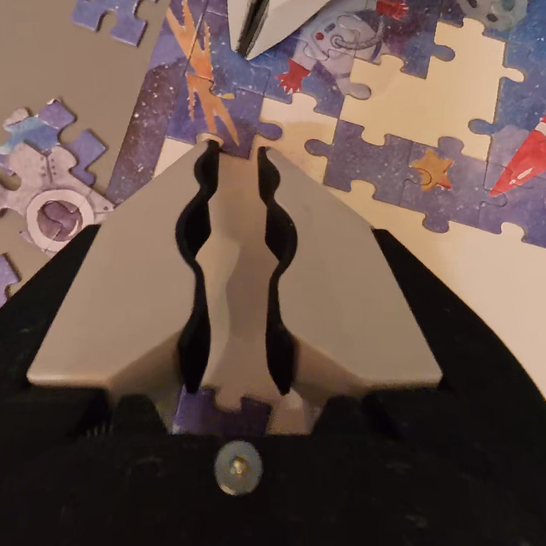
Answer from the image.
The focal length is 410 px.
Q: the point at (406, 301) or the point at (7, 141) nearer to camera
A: the point at (406, 301)
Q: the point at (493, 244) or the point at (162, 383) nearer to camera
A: the point at (162, 383)
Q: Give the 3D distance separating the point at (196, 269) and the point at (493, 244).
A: 13.0 centimetres
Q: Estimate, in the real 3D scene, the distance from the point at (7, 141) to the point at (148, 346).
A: 11.3 centimetres
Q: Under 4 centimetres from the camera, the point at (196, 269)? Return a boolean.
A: false
